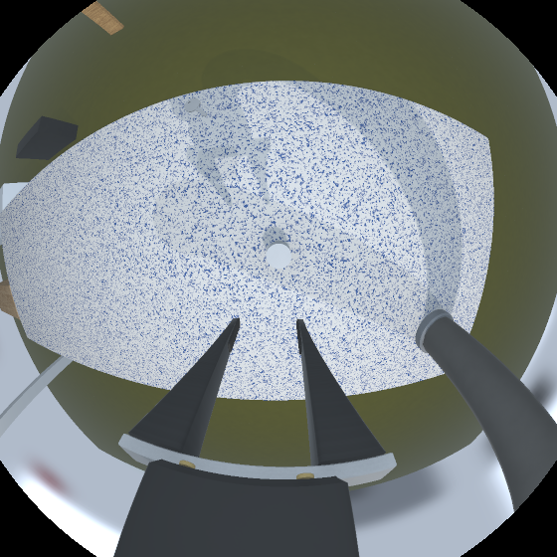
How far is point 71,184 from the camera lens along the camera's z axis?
9.34 inches

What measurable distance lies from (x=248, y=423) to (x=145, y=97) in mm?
2389

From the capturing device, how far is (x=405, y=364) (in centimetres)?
34.4

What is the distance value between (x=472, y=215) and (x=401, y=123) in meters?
0.214

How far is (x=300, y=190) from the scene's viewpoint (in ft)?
0.838

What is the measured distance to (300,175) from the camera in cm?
24.9

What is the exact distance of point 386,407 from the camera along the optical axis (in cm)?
133.8

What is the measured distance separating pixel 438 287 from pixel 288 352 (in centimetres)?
29.1

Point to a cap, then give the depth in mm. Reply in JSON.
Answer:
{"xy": [278, 255], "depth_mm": 250}

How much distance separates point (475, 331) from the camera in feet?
3.703

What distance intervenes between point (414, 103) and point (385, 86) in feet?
3.203

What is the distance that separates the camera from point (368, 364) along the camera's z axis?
1.117 feet

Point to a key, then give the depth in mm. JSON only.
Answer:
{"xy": [194, 106], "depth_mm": 212}

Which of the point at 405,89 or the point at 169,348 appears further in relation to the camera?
the point at 405,89

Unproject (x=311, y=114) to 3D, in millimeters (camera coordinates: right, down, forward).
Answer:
(46, -226, 221)

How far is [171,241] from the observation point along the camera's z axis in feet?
0.908

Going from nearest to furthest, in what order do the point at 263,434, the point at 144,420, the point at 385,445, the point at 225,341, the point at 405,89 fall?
the point at 144,420 < the point at 225,341 < the point at 405,89 < the point at 263,434 < the point at 385,445

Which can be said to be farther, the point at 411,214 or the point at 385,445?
the point at 385,445

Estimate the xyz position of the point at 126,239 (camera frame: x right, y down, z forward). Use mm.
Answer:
(-252, -65, 275)
